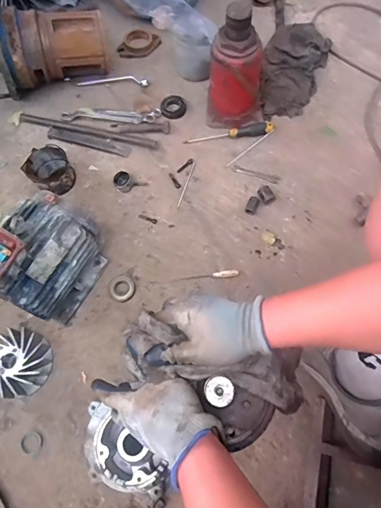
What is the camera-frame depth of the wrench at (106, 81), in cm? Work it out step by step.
Opposite edges: (64, 79), (149, 81)
Actual size across the line of sight ≈ 23.9 cm
Size in pixels = √((149 − 64)² + (81 − 79)²) = 85 px
Focal length ≈ 390 px
Depth = focal length × actual size / size in pixels = 390 × 23.9 / 85 = 109.7 cm
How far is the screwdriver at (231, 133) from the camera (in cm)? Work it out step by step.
Opposite edges: (184, 143), (274, 125)
Actual size across the line of sight ≈ 23.7 cm
Size in pixels = √((274 − 184)² + (143 − 125)²) = 92 px
Depth = focal length × actual size / size in pixels = 390 × 23.7 / 92 = 100.5 cm
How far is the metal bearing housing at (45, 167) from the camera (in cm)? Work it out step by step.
Opposite edges: (31, 151), (73, 187)
Actual size across the line of sight ≈ 13.6 cm
Size in pixels = √((73 − 31)² + (187 − 151)²) = 55 px
Depth = focal length × actual size / size in pixels = 390 × 13.6 / 55 = 96.4 cm
